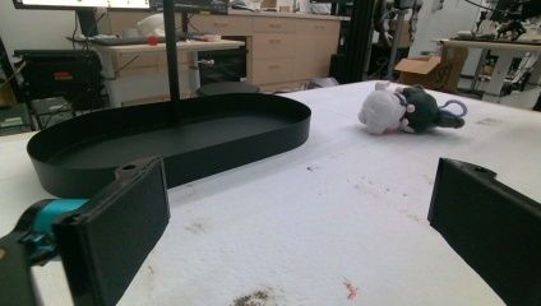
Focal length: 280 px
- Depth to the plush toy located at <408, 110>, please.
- It's 0.346 metres away.
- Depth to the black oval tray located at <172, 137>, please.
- It's 0.333 metres away.
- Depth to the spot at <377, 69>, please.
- It's 3.548 metres away.
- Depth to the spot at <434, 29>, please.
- It's 3.585 metres away.
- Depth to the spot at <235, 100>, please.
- It's 0.412 metres away.
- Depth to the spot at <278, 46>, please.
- It's 3.050 metres away.
